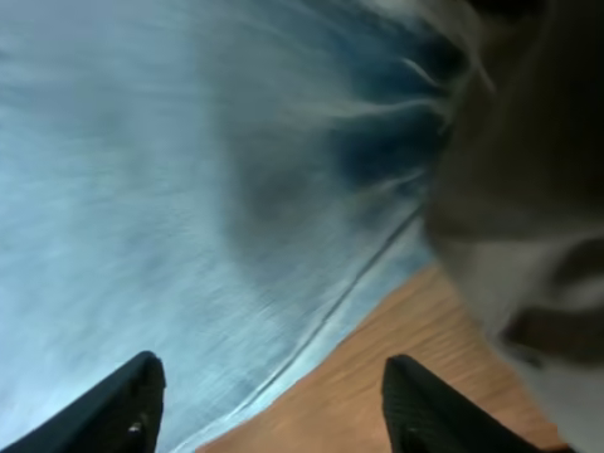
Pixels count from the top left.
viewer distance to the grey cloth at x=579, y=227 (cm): 9.1
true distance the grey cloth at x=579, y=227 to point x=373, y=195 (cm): 4.4
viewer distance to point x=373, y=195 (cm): 10.5
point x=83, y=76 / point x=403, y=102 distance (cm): 7.5
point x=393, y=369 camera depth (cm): 9.0
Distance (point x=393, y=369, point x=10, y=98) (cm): 11.8
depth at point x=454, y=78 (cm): 8.3
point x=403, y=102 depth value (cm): 8.7
